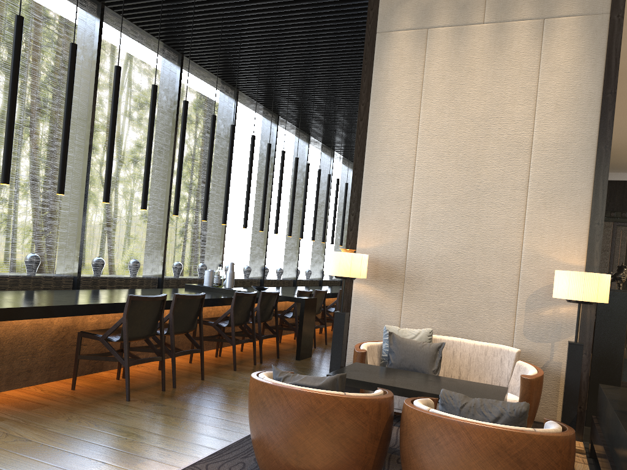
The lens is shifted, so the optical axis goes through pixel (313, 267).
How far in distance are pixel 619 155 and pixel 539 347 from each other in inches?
416

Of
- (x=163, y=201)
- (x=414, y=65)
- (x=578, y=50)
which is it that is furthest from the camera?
(x=163, y=201)

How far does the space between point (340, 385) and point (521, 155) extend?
286cm

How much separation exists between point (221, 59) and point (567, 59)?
4885 mm

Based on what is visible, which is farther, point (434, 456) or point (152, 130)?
point (152, 130)

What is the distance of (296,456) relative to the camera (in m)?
2.63

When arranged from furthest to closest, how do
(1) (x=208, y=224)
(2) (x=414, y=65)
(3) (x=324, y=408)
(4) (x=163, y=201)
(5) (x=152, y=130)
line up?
1. (1) (x=208, y=224)
2. (4) (x=163, y=201)
3. (5) (x=152, y=130)
4. (2) (x=414, y=65)
5. (3) (x=324, y=408)

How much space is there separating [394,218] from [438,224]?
395 mm

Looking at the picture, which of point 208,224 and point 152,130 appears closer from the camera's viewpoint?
point 152,130

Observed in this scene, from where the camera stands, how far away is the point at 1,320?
147 inches

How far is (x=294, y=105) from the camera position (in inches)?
379

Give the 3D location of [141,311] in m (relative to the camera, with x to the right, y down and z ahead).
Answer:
(-1.39, 0.36, 4.38)

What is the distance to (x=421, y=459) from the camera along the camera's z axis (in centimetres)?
244

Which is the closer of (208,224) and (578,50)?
(578,50)

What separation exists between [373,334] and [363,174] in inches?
58.3

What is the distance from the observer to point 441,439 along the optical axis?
2.35 metres

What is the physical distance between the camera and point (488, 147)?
15.1 feet

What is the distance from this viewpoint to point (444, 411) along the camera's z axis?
7.93 feet

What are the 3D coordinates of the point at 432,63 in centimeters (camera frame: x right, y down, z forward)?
(106, -181, 481)

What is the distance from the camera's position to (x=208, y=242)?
28.6 feet

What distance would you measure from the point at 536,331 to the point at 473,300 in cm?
56

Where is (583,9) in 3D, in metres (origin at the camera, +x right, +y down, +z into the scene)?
(2.16, -2.07, 4.35)

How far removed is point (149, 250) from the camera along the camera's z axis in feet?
24.3
